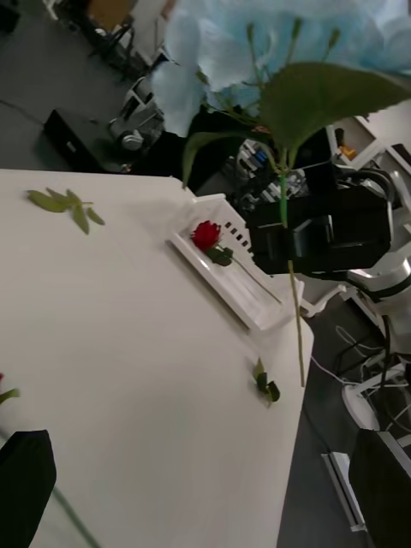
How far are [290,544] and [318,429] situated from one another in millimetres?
898

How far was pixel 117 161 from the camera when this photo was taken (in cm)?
237.6

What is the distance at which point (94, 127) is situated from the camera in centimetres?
248.0

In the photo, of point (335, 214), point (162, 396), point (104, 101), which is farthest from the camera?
point (104, 101)

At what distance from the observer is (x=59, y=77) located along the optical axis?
3.12 metres

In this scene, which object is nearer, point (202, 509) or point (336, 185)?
point (336, 185)

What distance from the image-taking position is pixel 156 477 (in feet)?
1.33

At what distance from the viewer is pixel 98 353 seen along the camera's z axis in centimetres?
46.5

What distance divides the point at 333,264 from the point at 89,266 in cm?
41.3

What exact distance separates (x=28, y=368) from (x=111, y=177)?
57.6 centimetres

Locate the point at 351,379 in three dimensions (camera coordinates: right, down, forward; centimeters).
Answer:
(141.0, 100.9, 318.5)

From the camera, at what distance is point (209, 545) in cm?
39.6

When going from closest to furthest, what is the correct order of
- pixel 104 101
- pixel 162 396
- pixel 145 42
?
pixel 162 396, pixel 104 101, pixel 145 42

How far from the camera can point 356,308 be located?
16.747 ft

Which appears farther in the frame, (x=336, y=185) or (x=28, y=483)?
(x=336, y=185)

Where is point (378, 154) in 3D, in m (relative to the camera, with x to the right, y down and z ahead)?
(2.554, -1.748, 4.855)

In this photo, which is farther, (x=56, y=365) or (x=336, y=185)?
(x=56, y=365)

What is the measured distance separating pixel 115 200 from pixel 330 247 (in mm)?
600

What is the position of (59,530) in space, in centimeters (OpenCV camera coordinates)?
(-13.2, 23.6, 30.5)

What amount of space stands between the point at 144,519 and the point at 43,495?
33.5 centimetres

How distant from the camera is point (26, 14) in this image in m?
3.59

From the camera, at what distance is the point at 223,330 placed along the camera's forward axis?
0.74 m

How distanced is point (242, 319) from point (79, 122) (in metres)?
2.19
